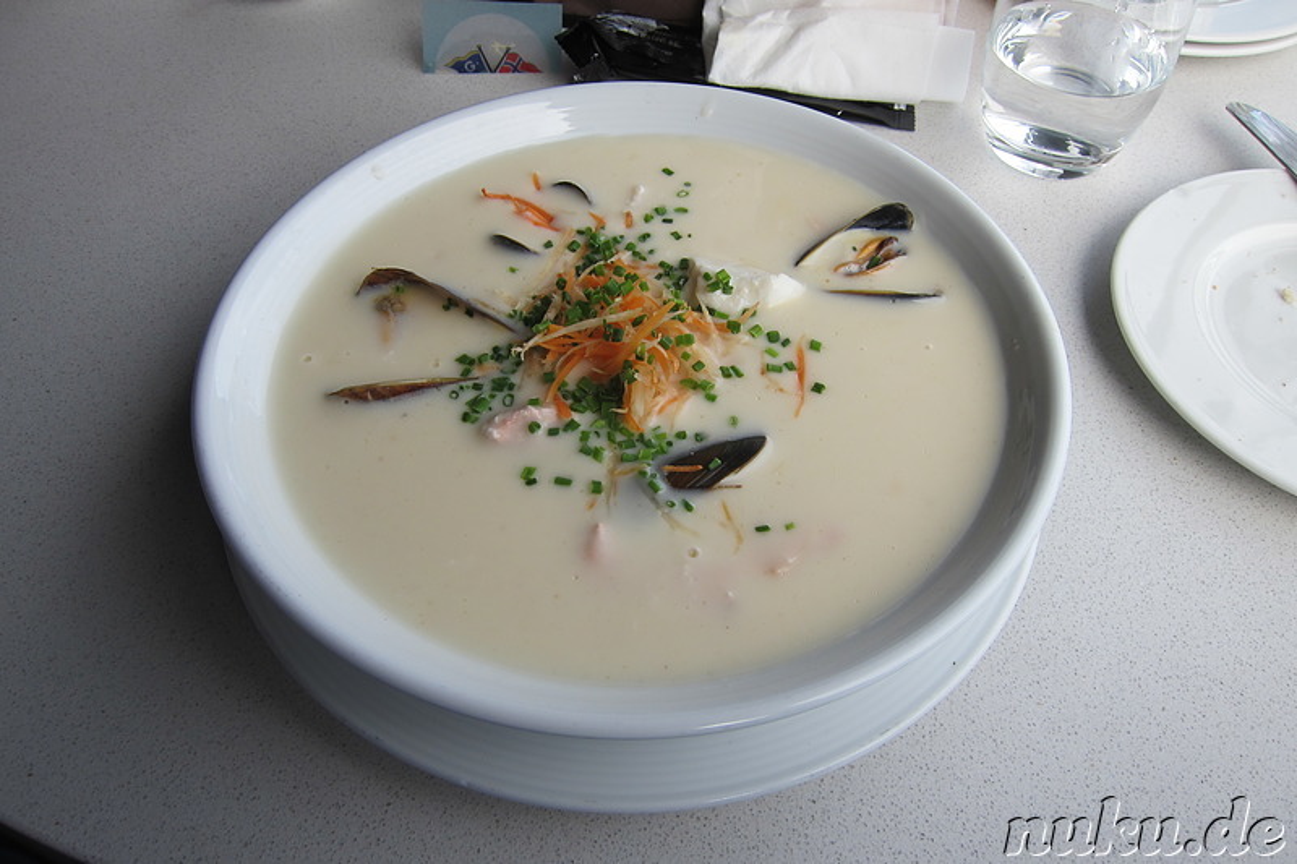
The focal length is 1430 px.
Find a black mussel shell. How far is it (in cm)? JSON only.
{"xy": [433, 287], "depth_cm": 45.4}
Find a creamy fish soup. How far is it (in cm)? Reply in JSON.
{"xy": [641, 409], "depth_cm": 41.8}
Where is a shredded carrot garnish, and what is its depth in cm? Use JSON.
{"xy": [626, 341], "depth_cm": 42.5}
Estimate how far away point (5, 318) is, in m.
0.510
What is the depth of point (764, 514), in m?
0.401
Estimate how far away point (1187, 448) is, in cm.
47.5
